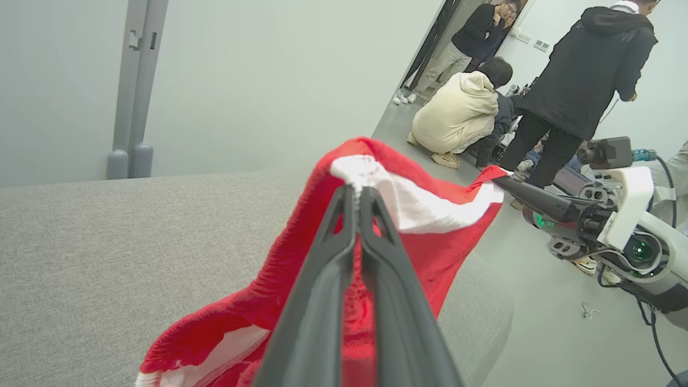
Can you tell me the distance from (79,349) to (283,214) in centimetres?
29.3

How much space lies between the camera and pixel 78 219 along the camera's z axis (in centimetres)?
34.0

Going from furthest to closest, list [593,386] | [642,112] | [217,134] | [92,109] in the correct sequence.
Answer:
[642,112]
[593,386]
[217,134]
[92,109]

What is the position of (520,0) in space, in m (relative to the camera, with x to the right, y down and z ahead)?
(1.782, -1.950, 3.008)

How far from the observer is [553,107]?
1975 millimetres

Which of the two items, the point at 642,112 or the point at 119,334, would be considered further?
the point at 642,112

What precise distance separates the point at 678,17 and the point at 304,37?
363.9 cm

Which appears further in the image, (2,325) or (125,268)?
(125,268)

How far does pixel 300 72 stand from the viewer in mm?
864

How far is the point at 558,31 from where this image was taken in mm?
2983

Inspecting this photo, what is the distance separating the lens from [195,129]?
2.466 ft

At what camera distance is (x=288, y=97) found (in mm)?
890

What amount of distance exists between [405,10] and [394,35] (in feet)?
0.274

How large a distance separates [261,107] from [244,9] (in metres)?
0.254

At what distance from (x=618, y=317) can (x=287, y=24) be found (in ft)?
6.633

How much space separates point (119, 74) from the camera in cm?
56.0

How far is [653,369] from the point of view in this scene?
4.248 feet

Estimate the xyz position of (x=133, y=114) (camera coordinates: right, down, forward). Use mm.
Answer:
(-433, -161, 624)

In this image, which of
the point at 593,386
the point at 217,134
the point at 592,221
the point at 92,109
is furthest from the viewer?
the point at 593,386

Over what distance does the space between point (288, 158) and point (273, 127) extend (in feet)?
0.480

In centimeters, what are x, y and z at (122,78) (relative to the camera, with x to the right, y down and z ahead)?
(-41.8, -21.6, 56.7)

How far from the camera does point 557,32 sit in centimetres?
299.3

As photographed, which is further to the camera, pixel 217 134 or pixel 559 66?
pixel 559 66
